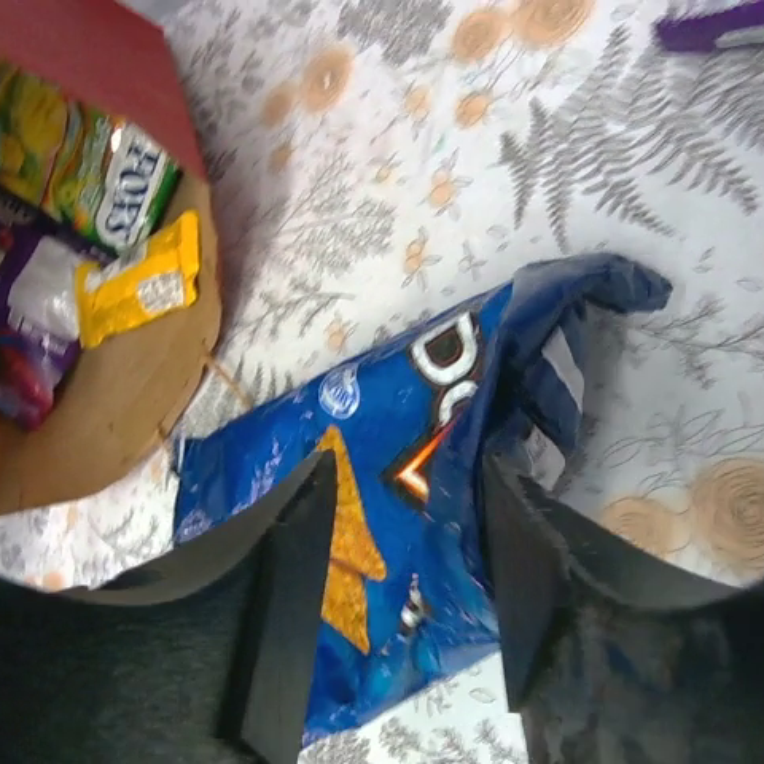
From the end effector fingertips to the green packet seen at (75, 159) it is 15.8 in.
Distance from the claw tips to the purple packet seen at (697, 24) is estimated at 7.6 in.
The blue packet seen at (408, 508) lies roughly 4.7 in from the fingertips.
